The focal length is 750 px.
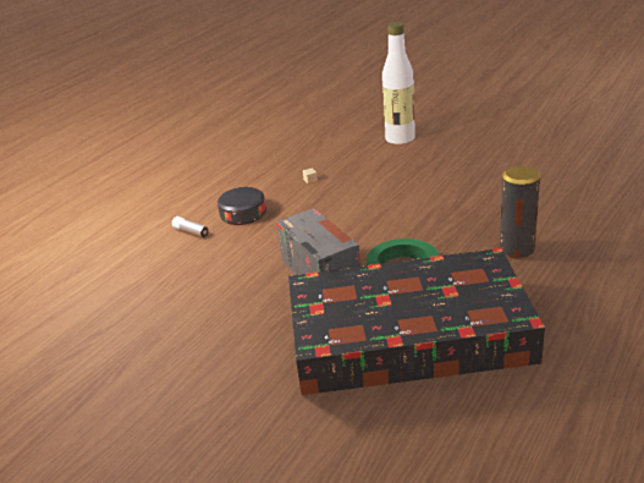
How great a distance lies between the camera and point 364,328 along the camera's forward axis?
0.943 m

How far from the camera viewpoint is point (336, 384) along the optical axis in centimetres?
93.0

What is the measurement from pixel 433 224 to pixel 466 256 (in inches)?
8.08

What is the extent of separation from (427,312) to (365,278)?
0.115 metres

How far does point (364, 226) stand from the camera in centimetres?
127.4

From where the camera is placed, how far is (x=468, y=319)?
938mm

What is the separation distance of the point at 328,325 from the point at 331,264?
14.3 cm

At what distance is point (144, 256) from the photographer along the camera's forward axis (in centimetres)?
126.3

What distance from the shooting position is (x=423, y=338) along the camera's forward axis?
91.6 cm

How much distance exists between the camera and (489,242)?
1.194m

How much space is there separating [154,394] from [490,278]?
1.550 ft

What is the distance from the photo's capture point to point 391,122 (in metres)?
1.524

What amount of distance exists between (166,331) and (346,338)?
0.966 ft

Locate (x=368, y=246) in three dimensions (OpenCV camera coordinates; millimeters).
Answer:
(76, 8, 1220)

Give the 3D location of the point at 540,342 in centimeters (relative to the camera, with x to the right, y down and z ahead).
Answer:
(27.1, 12.6, 92.4)

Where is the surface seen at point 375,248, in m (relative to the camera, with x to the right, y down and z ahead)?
(0.084, 0.012, 1.167)

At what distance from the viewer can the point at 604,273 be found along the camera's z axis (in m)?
1.095
